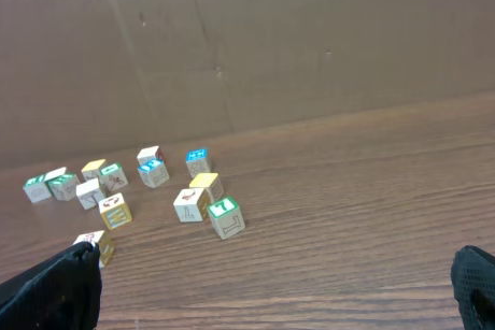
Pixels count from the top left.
If the image were rotated 90 degrees clockwise, would the white cube at [92, 194] be below or above the teal-sided cube at [223, 211]? Format: JSON
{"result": "above"}
From the camera's view, which of the two is not the leftmost: the white cube at [92, 194] or the teal-sided cube at [223, 211]? Format: JSON
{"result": "the teal-sided cube"}
